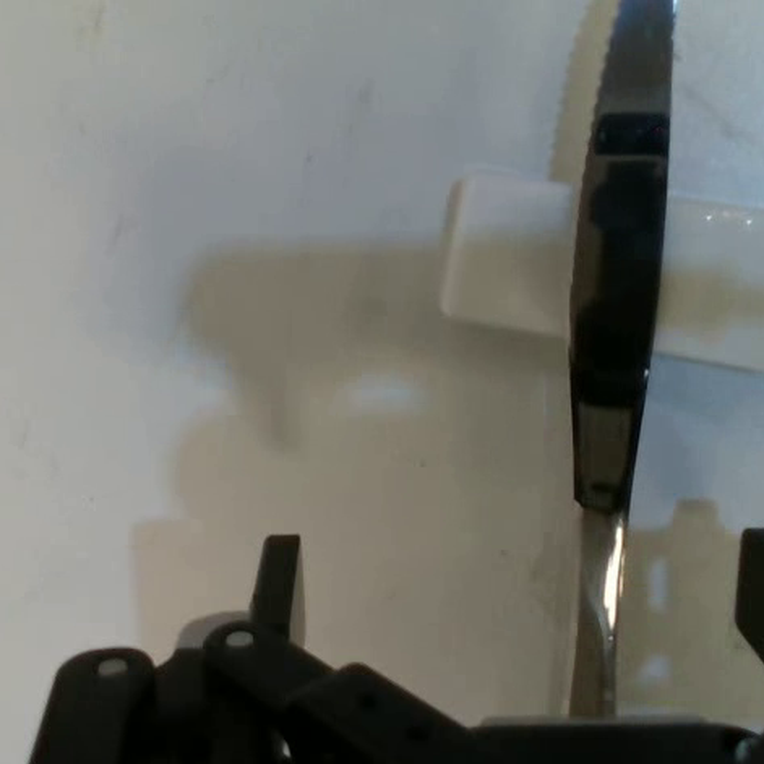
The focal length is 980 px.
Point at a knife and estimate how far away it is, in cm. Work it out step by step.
Pixel: (618, 250)
Opposite edges: (570, 353), (649, 360)
Span in the image = sqrt((649 - 570)^2 + (360 - 353)^2) = 79 px
Physical span ≈ 1.5 cm
Depth = focal length * physical span / span in the image = 980 * 1.5 / 79 = 18.6 cm
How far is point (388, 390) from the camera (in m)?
0.229
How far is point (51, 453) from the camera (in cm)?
25.1
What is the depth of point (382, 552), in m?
0.235
